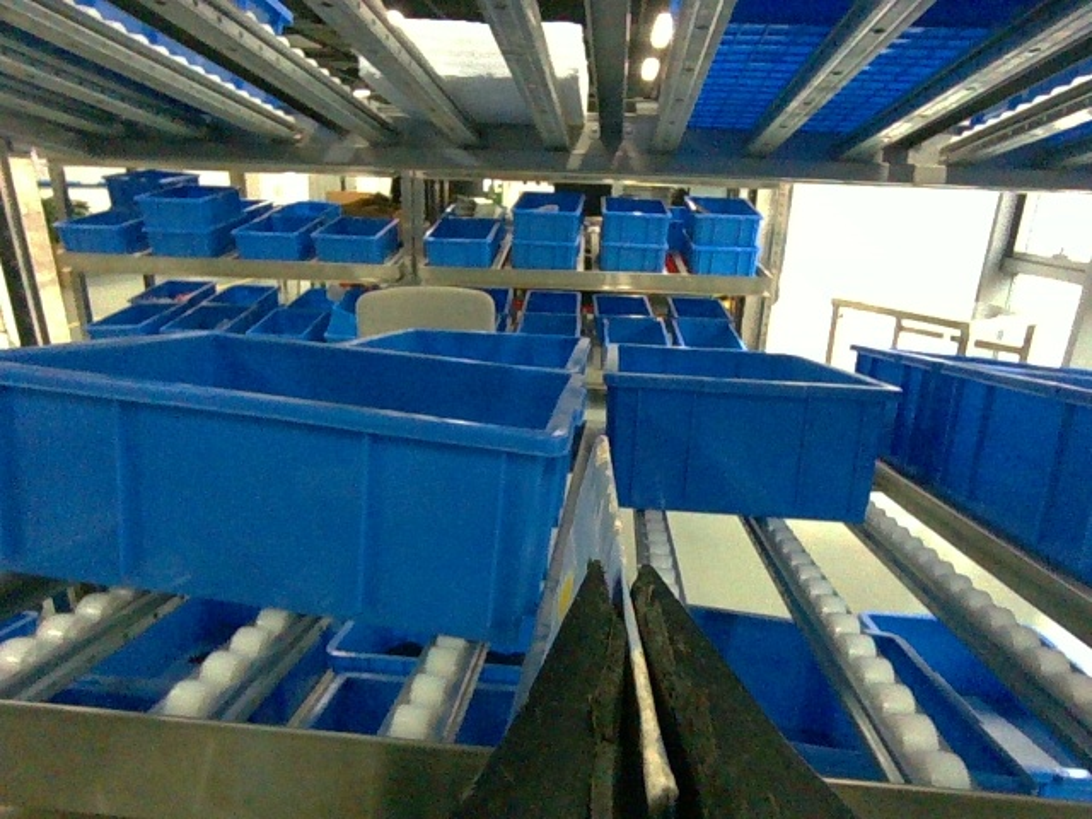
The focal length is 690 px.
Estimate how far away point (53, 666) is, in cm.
49.0
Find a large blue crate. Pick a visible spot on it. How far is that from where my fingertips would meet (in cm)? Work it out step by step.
Where the fingertips would meet: pixel (624, 576), depth ≈ 10.1 cm
Large blue crate: pixel (719, 430), depth ≈ 80.7 cm
Ahead = object depth - fingertip depth = 80.7 - 10.1 = 70.6 cm
Right of the fingertips ≈ 17.3 cm
Down from the fingertips ≈ -1.1 cm
Distance = sqrt(ahead^2 + right^2 + down^2) = sqrt(70.6^2 + 17.3^2 + (-1.1)^2) = 72.7 cm
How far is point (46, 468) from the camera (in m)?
0.518
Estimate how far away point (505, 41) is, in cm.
64.0
